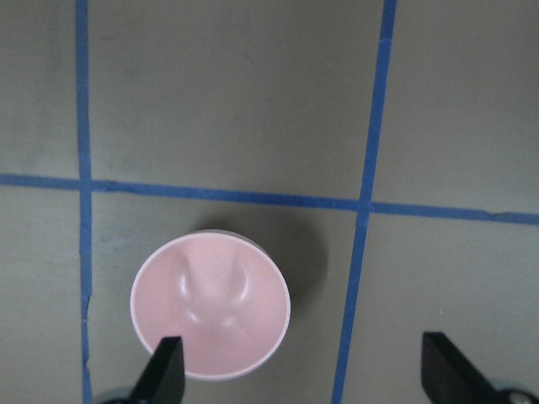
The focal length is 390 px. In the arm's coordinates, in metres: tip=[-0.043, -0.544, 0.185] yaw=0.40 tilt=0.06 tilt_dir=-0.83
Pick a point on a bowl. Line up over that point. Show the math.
Bowl: pixel (210, 288)
Spot straight below the gripper: (282, 236)
Error right in the picture ≈ -0.065 m
Error up in the picture ≈ -0.045 m
Picture right, in the arm's axes = (cos(yaw), sin(yaw)) = (cos(0.40), sin(0.40)) = (0.921, 0.389)
Picture up, in the arm's axes = (-sin(yaw), cos(yaw)) = (-0.389, 0.921)
Move = error right · picture right + error up · picture up = -0.065 · (0.921, 0.389) + (-0.045) · (-0.389, 0.921) = (-0.042, -0.067) m
Target = tip + move = (-0.043, -0.544) + (-0.042, -0.067) = (-0.085, -0.611) m
Distance to move = √((-0.042)² + (-0.067)²) = 0.079 m
Lined up before the move (within 0.02 m)? 0.079 ≥ 0.02, so no
